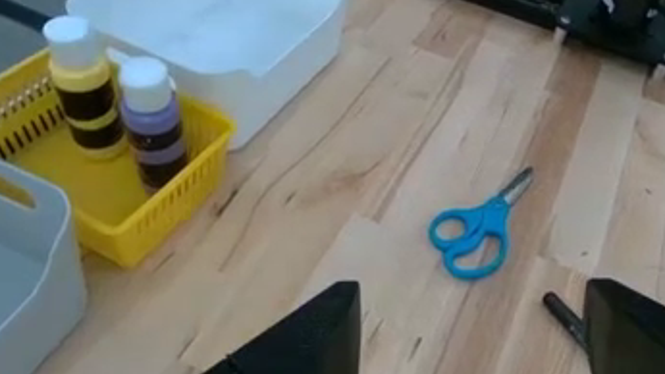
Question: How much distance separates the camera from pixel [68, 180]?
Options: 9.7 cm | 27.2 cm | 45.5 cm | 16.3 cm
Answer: 45.5 cm

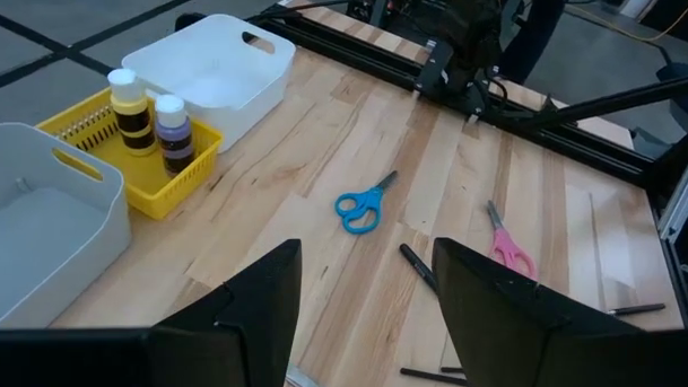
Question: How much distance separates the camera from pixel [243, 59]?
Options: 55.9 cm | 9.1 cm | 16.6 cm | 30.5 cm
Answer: 55.9 cm

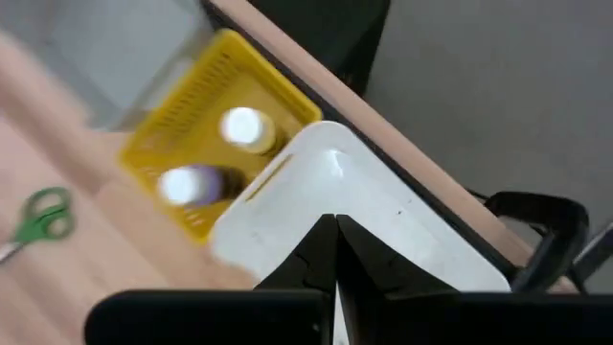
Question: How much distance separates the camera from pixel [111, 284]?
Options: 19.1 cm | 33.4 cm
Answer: 33.4 cm

